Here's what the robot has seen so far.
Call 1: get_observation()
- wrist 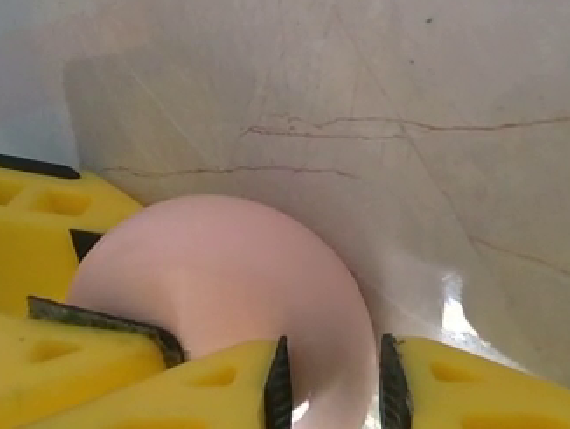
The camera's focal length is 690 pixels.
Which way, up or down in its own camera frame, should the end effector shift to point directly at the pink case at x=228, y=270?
up
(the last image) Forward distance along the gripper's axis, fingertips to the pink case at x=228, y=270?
0.8 centimetres
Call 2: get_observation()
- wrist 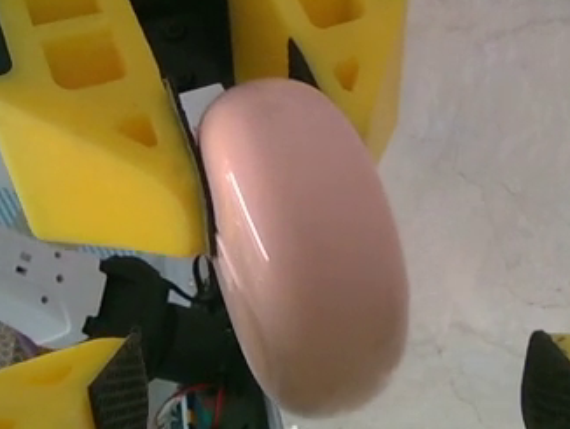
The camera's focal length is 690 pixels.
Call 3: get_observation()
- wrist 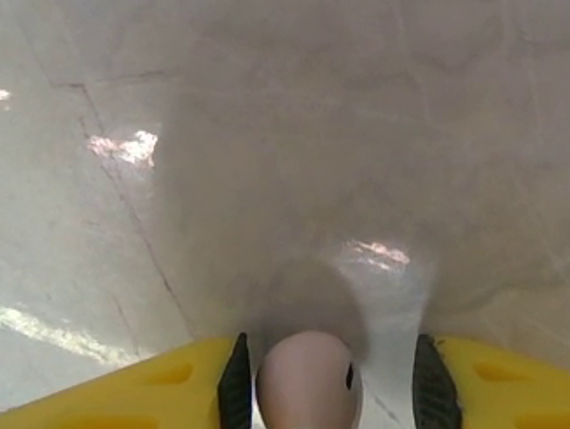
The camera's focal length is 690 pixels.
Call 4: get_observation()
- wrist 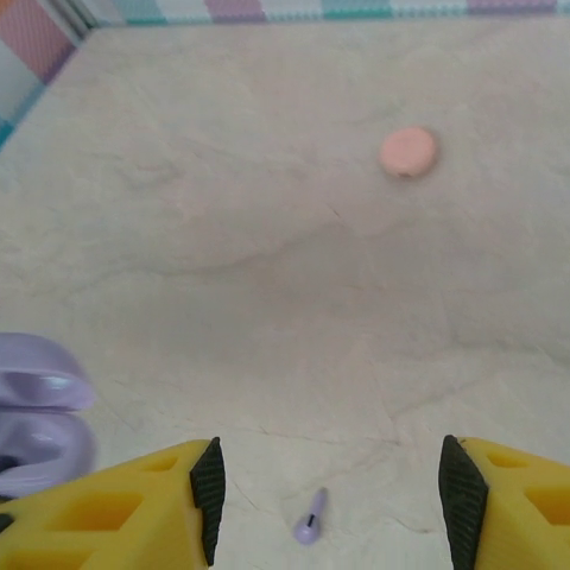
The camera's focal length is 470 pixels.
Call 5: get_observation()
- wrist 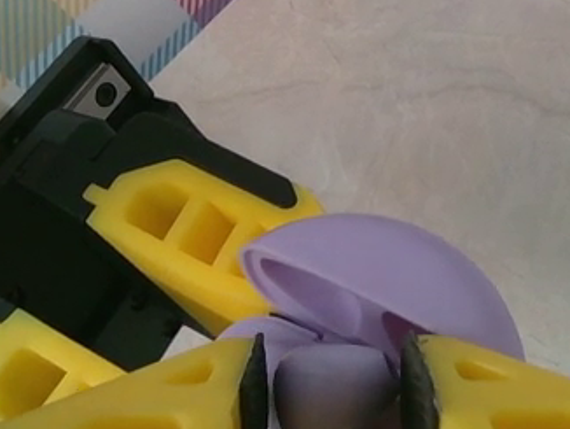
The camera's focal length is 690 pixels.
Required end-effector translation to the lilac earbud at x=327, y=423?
0.1 centimetres to the left / 0.5 centimetres down / 0.4 centimetres back
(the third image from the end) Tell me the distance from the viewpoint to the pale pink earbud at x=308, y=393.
8.6 centimetres
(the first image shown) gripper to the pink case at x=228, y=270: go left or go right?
left
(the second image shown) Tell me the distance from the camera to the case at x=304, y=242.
8.3 centimetres
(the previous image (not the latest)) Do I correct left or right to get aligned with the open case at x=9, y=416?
left
